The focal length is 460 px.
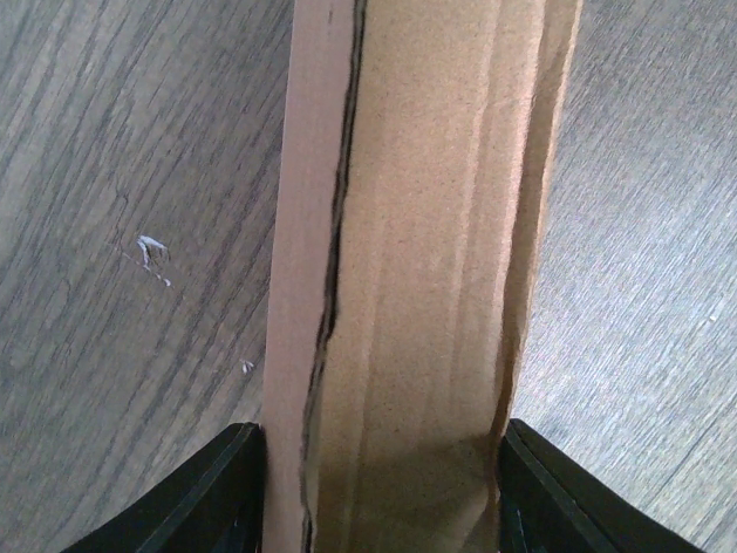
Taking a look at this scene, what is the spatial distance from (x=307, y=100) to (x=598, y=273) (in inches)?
5.19

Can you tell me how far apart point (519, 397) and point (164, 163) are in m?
0.167

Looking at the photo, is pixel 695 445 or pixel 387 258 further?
pixel 695 445

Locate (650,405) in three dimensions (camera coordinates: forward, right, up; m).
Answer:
(0.169, 0.106, -0.049)

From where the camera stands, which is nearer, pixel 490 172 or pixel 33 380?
pixel 490 172

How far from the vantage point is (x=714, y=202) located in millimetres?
161

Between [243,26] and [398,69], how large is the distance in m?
0.130

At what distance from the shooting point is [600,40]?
0.529ft

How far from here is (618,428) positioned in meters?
0.171

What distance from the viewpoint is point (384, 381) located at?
8.1 centimetres

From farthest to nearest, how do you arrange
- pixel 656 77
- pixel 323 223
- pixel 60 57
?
pixel 60 57 → pixel 656 77 → pixel 323 223

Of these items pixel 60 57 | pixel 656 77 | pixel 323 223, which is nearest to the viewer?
pixel 323 223

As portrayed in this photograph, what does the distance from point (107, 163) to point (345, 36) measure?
152 millimetres

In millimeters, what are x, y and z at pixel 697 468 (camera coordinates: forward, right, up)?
(169, 124, -72)

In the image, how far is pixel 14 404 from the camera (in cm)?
20.1

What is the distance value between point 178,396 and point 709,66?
0.775 ft

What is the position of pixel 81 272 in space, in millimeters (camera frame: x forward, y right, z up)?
(192, -121, 2)

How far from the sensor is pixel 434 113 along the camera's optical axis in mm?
77

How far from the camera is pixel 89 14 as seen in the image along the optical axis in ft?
0.601

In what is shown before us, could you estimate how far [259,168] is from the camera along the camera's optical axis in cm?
18.0

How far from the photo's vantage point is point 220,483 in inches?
2.71

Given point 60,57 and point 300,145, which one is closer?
point 300,145

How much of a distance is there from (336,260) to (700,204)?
0.498 ft
